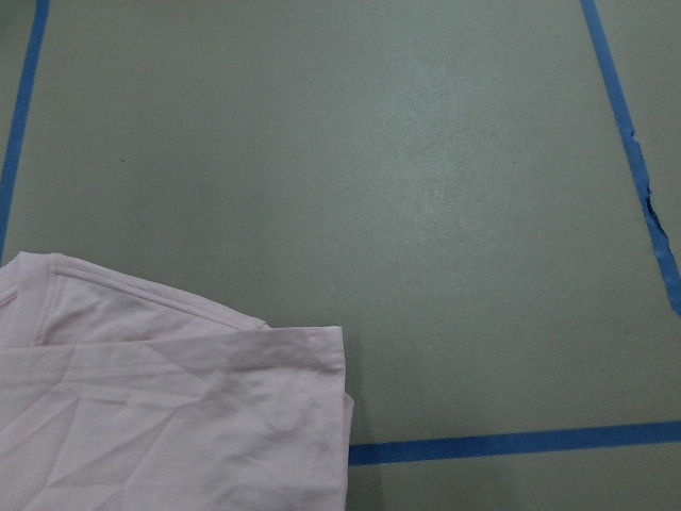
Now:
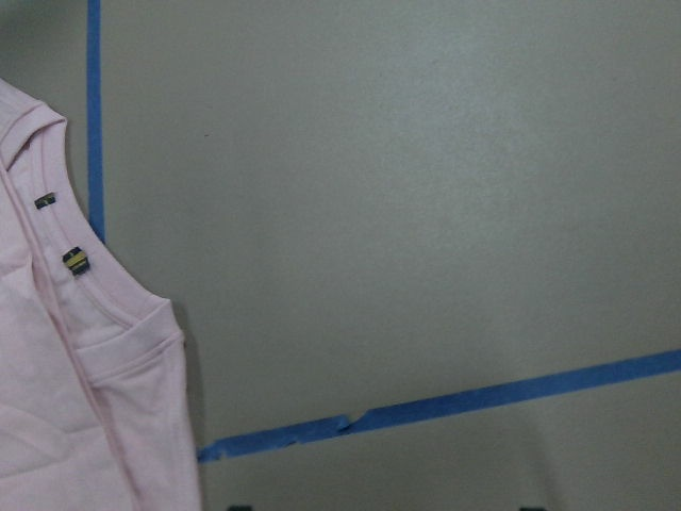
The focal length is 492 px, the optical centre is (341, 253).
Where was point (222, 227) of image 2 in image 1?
[119, 253]
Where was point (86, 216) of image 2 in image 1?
out of view
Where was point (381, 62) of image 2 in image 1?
[302, 114]
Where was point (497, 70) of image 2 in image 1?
[407, 139]
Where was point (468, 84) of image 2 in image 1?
[378, 148]
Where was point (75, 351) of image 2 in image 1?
out of view
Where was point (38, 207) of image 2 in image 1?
out of view
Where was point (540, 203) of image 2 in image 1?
[422, 273]
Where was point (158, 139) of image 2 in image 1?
[74, 158]
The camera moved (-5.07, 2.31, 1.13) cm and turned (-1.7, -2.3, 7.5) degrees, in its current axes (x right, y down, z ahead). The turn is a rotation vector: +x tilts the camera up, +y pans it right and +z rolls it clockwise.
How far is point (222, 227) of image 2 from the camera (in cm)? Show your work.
Same point in image 1: (119, 253)
Lens distortion: small
Corrected for the turn = (119, 253) rotated by (1.7, 2.3, -7.5) degrees = (143, 266)
Shift in x = 143 - 222 = -79 px
Pixels from centre = 143 - 341 = -198 px
Depth = (focal length * move right - pixels from centre * move ahead) / shift = (492 * (-5.07) - (-198) * 1.13) / (-79) = (-2494.44 - (-223.74)) / (-79) = -2270.7 / (-79) = 28.7 cm
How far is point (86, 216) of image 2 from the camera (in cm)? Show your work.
Same point in image 1: out of view, so can't triangulate
Depth by eye: about 30.1 cm
